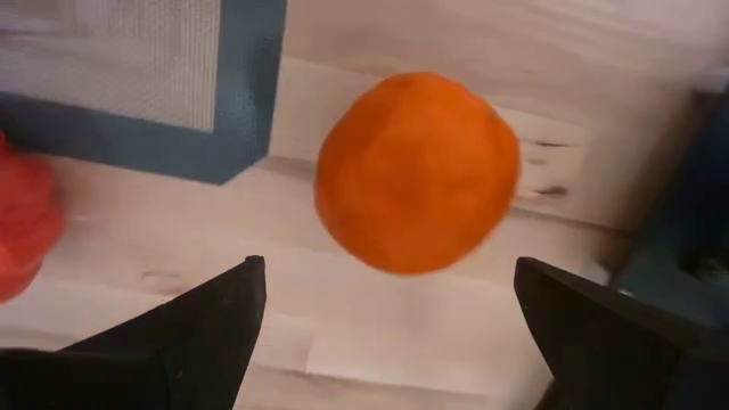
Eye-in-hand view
The gap from the gripper tips to the orange @ column 416, row 171 is around 3.2 cm.
